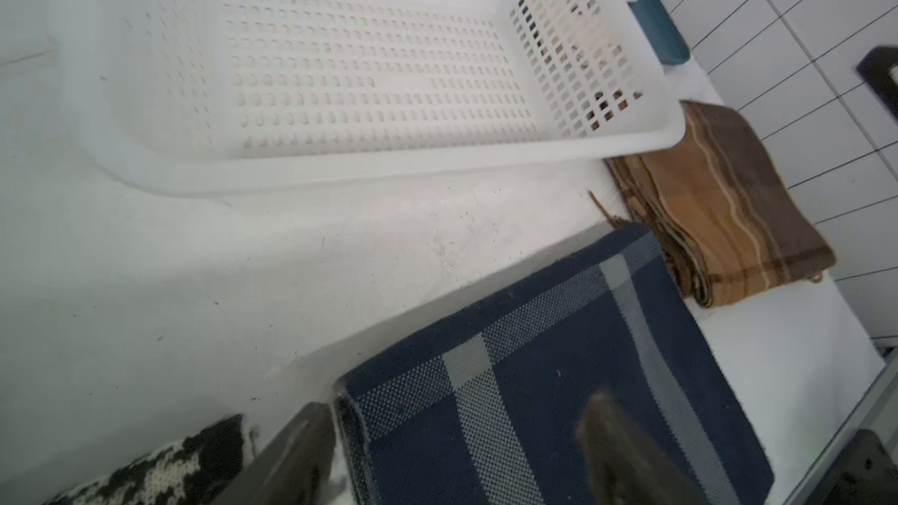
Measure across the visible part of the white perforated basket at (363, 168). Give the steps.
Real size ≈ 35.5 cm
Edges: (57, 44), (650, 44)
Size in the image = 650 − 57 = 593 px
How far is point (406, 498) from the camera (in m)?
0.18
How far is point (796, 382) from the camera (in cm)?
38.3
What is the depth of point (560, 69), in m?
0.35
